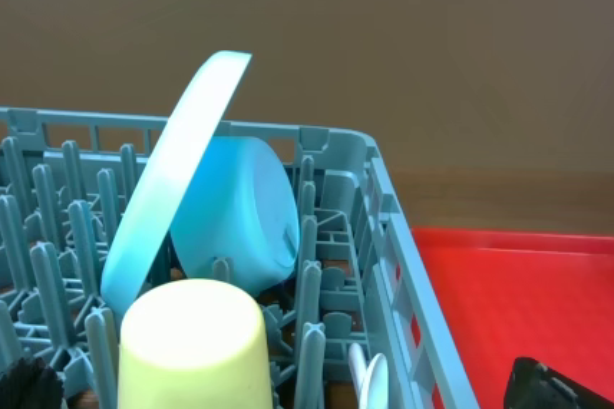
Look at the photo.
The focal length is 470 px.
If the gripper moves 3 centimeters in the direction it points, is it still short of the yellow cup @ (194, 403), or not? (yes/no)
yes
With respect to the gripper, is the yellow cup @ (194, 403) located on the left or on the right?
Going by the photo, left.
